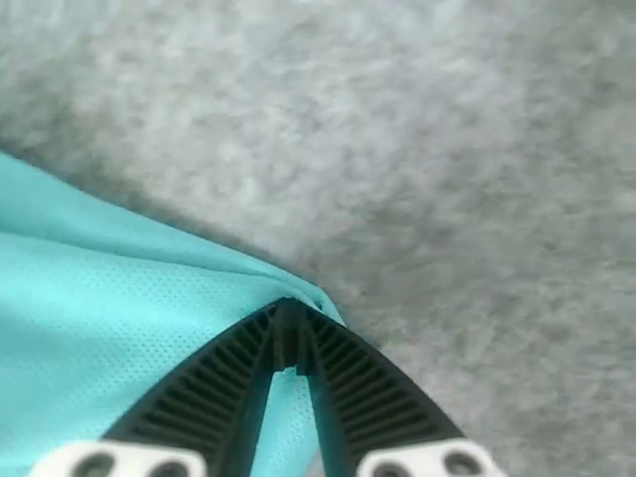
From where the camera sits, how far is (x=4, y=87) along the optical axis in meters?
0.108

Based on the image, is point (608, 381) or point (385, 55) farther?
point (608, 381)

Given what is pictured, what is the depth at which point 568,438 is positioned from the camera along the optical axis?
13.3 cm

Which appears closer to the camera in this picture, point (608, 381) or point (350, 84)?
point (350, 84)

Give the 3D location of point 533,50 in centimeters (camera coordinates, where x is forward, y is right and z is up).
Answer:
(10.6, 4.8, 4.5)

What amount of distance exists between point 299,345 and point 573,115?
0.292 feet

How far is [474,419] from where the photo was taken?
132 mm

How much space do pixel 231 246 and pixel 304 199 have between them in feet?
0.076

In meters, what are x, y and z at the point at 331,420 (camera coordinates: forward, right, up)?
(0.086, 0.001, -0.035)

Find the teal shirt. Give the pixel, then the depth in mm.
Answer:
(110, 329), 115 mm

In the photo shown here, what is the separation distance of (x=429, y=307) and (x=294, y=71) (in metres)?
0.071

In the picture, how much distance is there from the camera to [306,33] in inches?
4.15

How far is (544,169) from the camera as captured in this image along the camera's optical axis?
11.4 cm

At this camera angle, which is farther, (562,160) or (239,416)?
(562,160)

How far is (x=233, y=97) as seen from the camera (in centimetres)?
10.9

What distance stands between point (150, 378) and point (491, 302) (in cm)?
9.4

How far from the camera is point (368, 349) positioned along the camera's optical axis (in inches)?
4.09

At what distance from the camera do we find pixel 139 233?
0.367ft
